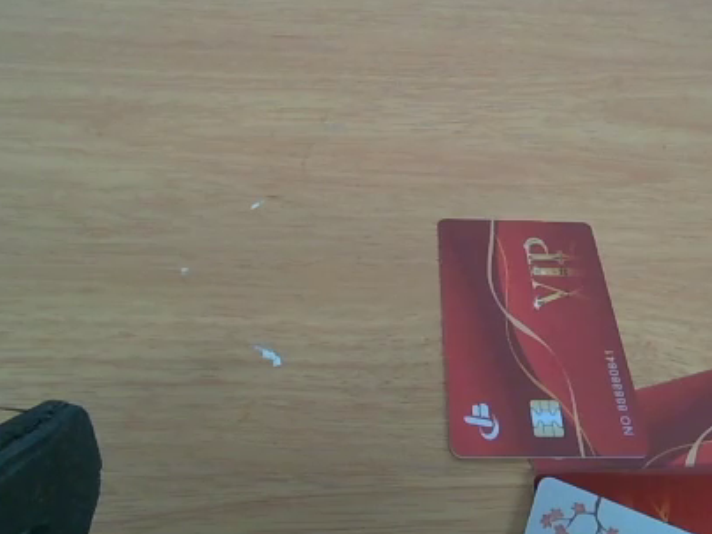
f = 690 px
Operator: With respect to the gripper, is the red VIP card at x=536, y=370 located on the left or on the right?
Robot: Right
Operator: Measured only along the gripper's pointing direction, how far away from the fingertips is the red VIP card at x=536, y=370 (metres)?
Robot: Roughly 0.088 metres
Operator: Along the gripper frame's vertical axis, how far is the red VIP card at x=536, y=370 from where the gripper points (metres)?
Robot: 0.059 metres down
